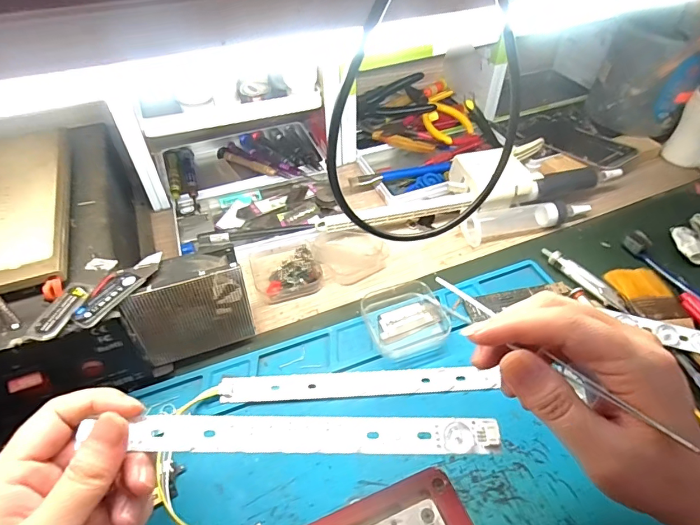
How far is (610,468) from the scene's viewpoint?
19.1 centimetres

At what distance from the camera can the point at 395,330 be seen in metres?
0.360

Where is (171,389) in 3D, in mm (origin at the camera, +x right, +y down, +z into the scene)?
(-135, 96, 326)

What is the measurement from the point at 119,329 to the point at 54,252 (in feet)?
0.218

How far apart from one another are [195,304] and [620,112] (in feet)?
1.830

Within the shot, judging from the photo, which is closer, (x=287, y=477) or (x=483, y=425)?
(x=483, y=425)

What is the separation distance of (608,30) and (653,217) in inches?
11.58

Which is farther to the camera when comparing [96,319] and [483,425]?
[96,319]

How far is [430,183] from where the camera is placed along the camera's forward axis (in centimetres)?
49.4

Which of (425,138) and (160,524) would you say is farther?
(425,138)

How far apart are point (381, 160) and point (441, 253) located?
179mm

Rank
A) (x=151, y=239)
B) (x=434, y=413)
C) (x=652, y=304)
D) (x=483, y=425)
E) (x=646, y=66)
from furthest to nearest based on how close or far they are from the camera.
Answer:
(x=646, y=66) > (x=151, y=239) > (x=652, y=304) > (x=434, y=413) > (x=483, y=425)

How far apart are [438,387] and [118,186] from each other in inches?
13.41

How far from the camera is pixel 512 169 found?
43.7cm

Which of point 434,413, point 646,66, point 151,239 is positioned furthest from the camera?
point 646,66

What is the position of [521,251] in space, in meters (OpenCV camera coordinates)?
(0.169, -0.011, 0.427)

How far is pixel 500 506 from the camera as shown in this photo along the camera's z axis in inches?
10.69

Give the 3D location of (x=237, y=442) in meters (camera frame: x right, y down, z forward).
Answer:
(-0.059, 0.094, 0.225)

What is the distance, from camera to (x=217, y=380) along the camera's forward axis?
0.327 m

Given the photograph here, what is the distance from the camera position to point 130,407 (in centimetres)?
22.8

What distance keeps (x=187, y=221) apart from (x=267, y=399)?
230 mm

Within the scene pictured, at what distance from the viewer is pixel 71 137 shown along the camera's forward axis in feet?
1.255

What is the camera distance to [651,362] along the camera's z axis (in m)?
0.193
